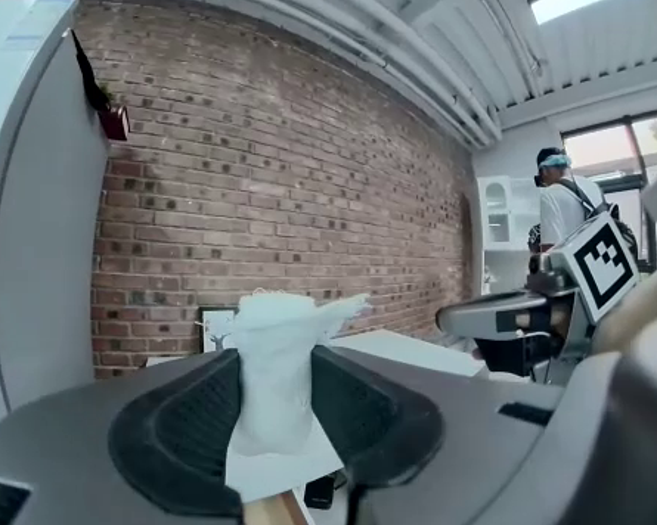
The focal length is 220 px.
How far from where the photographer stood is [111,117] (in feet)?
1.12

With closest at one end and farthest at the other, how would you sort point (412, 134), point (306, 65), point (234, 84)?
1. point (234, 84)
2. point (306, 65)
3. point (412, 134)

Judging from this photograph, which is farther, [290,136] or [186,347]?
[290,136]

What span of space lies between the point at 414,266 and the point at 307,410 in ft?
5.37

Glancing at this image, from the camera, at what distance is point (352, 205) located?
1218 mm

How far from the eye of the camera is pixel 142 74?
51.8 centimetres

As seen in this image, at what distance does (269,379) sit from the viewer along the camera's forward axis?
98 mm

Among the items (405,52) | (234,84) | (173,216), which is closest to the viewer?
(173,216)

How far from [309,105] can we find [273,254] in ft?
2.74

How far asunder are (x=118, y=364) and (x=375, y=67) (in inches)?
91.51

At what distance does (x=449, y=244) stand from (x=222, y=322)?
2011mm

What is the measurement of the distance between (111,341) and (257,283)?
1.986ft

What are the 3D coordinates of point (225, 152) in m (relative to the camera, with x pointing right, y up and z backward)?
(-0.407, 0.452, -0.774)

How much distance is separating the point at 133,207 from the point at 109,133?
26.7 cm

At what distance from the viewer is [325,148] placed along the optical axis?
43.41 inches

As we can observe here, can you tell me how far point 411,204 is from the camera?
1604 mm

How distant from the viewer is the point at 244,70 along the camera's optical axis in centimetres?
80.2

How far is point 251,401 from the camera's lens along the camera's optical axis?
0.10m

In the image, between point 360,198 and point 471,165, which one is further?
point 471,165

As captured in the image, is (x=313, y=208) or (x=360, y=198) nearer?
(x=313, y=208)

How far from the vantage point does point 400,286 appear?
1.51 meters

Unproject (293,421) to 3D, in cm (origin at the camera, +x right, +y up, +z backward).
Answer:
(-1.5, -8.2, -10.2)

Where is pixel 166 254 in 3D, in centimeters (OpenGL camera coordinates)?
(-56.9, 2.1, -65.3)
